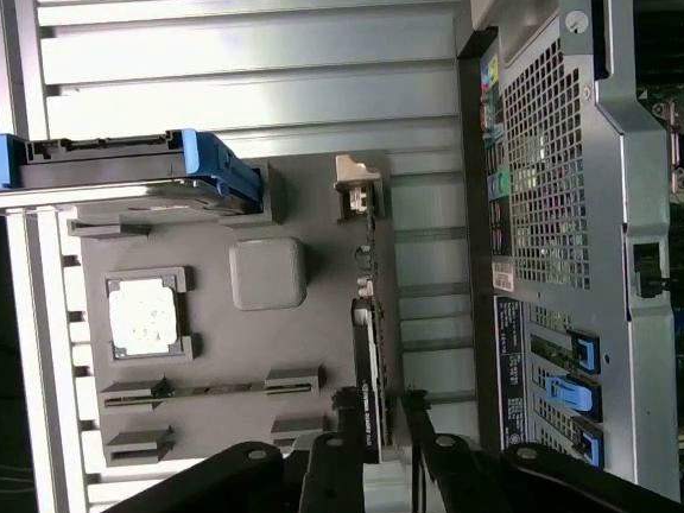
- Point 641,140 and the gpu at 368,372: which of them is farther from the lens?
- The gpu at 368,372.
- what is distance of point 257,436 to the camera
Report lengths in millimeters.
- 329 millimeters.
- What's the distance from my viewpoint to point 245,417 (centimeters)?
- 33 centimeters.
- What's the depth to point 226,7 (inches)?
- 13 inches.
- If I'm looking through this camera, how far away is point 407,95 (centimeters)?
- 33 centimeters.
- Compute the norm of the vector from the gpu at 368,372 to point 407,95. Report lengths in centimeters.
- 19 centimeters.
